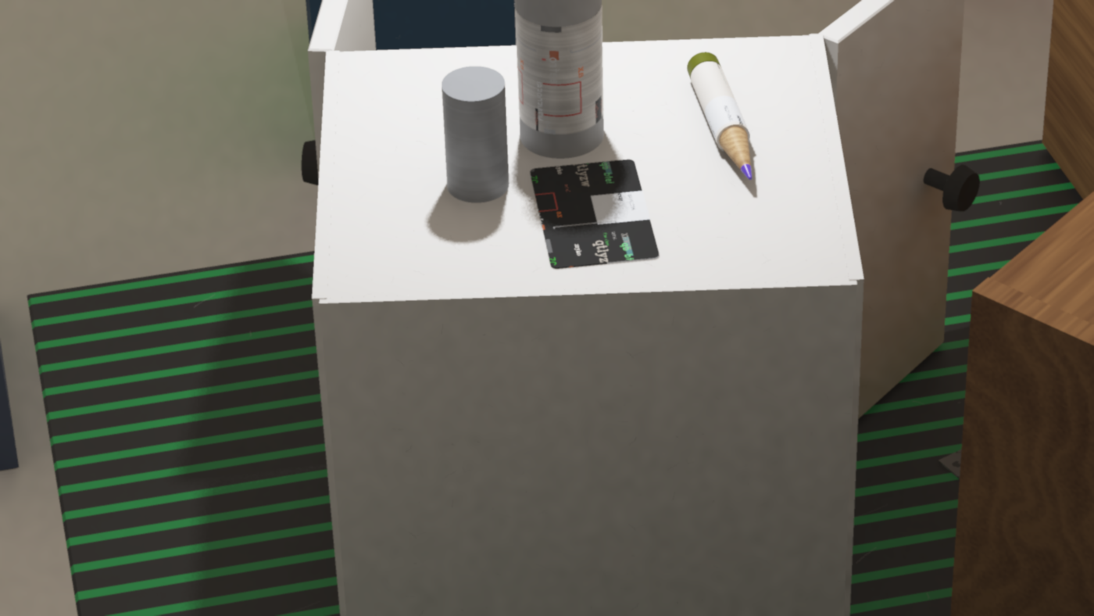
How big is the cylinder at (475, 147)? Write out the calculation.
True size ≈ 6.9 cm
Edges: (472, 66), (478, 202)
Size in the image = √((478 - 472)² + (202 - 66)²) = 136 px
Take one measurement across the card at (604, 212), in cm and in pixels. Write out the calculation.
True size ≈ 5.4 cm
Edges: (540, 219), (646, 208)
Size in the image = √((646 - 540)² + (219 - 208)²) = 107 px
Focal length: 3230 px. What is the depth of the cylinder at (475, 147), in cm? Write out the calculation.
Depth = focal length × true size / size in the image = 3230 × 6.9 / 136 = 163.9 cm
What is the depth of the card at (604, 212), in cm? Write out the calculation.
Depth = focal length × true size / size in the image = 3230 × 5.4 / 107 = 163.0 cm
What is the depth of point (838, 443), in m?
1.623
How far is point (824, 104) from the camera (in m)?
1.686
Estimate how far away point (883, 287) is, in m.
1.890
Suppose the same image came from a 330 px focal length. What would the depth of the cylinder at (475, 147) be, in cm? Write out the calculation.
Depth = focal length × true size / size in the image = 330 × 6.9 / 136 = 16.7 cm
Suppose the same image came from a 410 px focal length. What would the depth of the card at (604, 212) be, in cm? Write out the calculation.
Depth = focal length × true size / size in the image = 410 × 5.4 / 107 = 20.7 cm
